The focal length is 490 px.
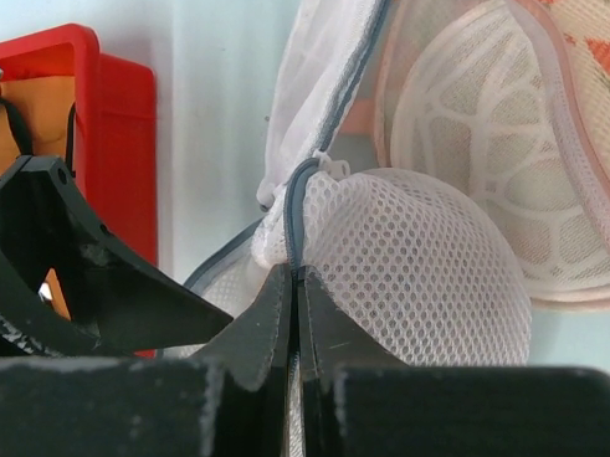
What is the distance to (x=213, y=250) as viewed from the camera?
1.251ft

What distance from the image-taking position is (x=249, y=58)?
0.348m

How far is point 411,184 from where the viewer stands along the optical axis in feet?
0.665

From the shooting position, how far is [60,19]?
472mm

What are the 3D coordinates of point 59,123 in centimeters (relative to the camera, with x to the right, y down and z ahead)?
(-21.5, -9.2, 41.8)

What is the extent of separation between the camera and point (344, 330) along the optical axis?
0.093 meters

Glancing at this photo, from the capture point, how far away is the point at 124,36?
0.421 metres

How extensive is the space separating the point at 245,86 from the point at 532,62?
195mm

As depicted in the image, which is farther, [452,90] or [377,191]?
[452,90]

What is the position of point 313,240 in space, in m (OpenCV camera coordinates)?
(0.003, 0.004, 0.160)

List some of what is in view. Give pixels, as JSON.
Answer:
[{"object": "mesh wall", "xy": [419, 256]}]

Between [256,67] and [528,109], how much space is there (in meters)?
0.187

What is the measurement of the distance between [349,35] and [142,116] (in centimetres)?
24.4

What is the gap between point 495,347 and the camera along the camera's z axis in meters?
0.194

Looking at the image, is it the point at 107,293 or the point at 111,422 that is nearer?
the point at 111,422

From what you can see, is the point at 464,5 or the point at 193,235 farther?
the point at 193,235

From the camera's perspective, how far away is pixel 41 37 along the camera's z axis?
35.5cm
